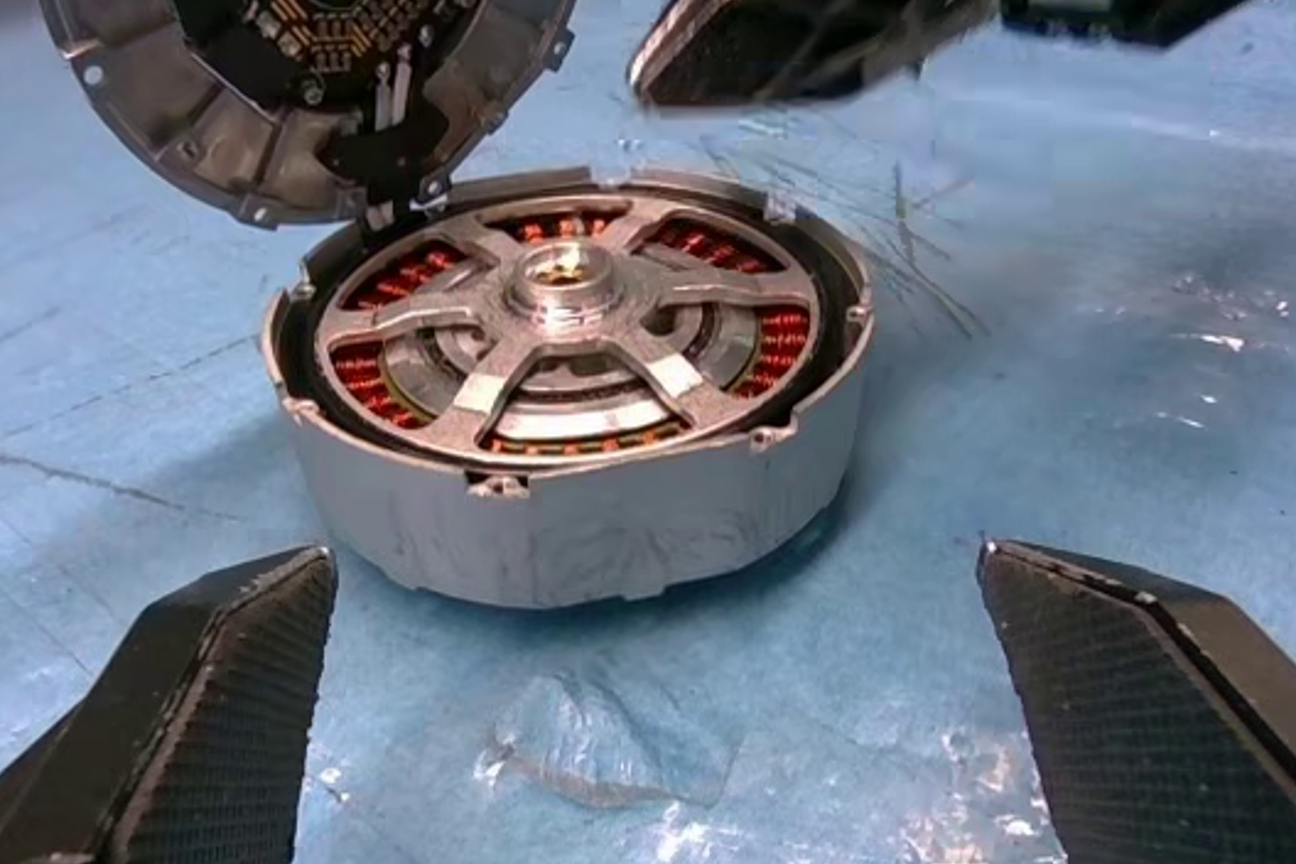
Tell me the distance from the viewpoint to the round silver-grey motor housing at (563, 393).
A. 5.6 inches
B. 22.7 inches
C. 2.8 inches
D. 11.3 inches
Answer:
A. 5.6 inches
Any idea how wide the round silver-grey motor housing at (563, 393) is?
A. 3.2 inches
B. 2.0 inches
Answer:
A. 3.2 inches
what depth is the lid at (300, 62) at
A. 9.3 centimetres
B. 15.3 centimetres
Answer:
B. 15.3 centimetres
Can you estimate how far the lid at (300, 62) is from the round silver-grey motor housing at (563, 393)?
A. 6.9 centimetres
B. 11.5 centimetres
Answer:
A. 6.9 centimetres
